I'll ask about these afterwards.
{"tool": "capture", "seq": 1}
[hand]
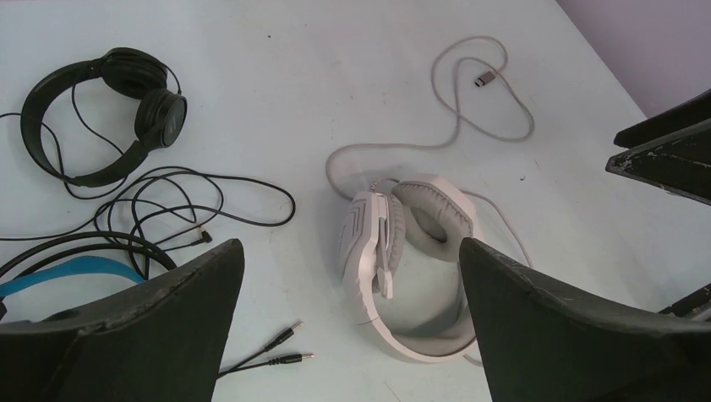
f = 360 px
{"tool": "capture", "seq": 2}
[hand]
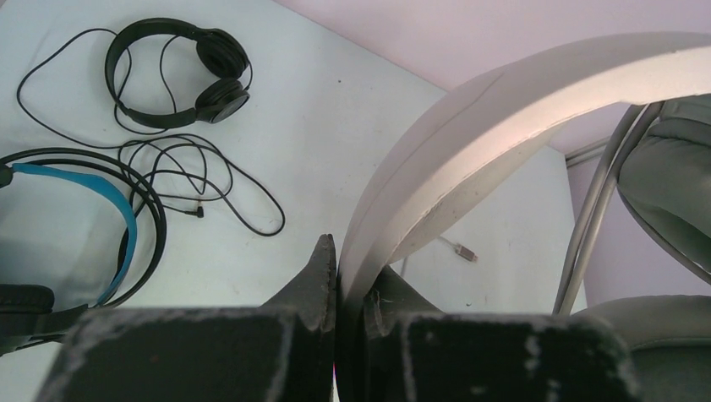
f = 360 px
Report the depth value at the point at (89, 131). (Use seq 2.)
About 43.0 cm.
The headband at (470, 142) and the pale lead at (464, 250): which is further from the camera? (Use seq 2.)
The pale lead.
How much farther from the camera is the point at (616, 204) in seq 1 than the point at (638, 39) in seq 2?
51.0 cm.
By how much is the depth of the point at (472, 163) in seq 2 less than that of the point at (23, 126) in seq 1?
32.7 cm.
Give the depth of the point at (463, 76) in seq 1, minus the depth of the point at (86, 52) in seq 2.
17.9 cm.
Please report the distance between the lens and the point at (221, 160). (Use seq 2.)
About 49.9 cm.
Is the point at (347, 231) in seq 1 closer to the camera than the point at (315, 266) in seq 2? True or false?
False.
